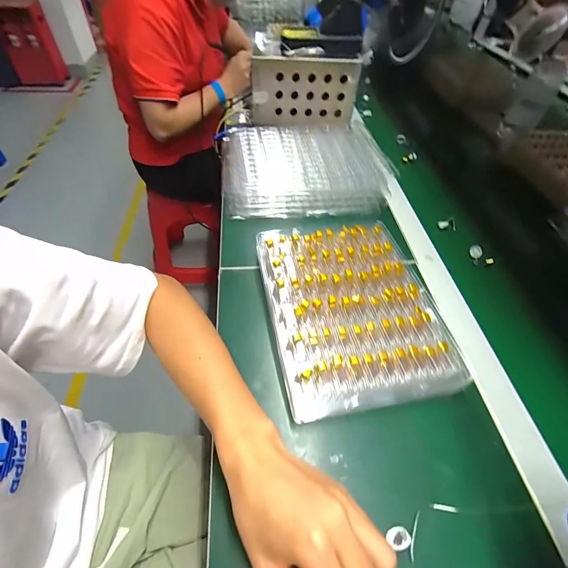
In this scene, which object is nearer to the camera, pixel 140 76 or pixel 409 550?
pixel 409 550

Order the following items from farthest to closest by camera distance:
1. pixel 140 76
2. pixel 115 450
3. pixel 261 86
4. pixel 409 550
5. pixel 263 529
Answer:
pixel 140 76 → pixel 261 86 → pixel 115 450 → pixel 409 550 → pixel 263 529

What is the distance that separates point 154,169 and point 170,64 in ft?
1.172

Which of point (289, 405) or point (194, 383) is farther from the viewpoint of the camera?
point (289, 405)

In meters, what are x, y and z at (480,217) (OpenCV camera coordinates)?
(0.454, -0.153, 0.760)

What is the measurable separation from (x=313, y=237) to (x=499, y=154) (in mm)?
602

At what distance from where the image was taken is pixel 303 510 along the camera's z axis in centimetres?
20.9

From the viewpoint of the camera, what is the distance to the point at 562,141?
687 millimetres

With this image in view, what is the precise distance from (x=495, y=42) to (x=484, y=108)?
484mm

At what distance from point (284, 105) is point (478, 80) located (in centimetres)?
83.8

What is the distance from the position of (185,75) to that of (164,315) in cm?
70.6

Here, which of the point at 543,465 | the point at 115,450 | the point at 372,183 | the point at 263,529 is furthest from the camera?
the point at 372,183

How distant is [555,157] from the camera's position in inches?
25.51

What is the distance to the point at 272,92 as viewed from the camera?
0.637 meters

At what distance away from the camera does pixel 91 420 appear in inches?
20.24

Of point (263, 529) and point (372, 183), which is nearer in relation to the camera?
point (263, 529)

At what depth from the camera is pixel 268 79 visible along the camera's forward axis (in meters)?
0.620

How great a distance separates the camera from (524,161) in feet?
2.263

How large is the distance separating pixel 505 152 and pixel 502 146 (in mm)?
26

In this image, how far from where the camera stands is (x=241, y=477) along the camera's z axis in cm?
23.4

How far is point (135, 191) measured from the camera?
3.660 ft

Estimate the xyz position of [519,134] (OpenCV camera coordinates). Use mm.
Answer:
(515, -326, 731)

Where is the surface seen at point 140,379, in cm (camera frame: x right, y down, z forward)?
(-25.6, 17.1, 55.3)
